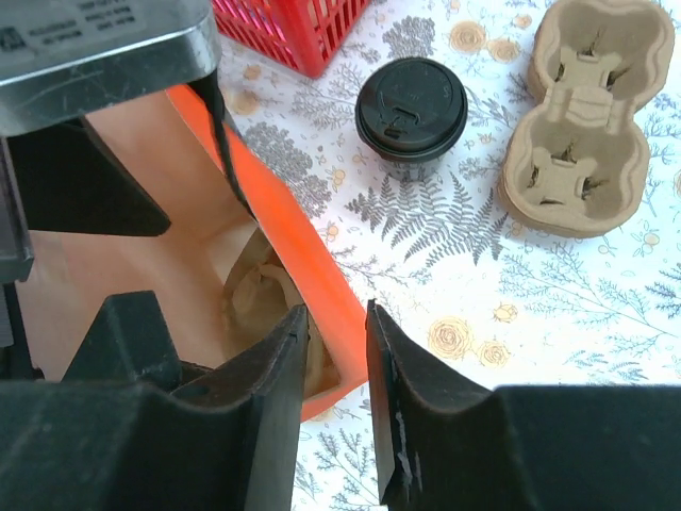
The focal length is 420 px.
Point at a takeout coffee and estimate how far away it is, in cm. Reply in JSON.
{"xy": [412, 106], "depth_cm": 32.6}
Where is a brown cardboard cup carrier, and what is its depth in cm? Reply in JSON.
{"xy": [585, 106], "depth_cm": 34.2}
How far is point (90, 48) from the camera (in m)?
0.070
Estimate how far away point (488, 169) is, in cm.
41.1
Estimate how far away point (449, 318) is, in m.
0.391
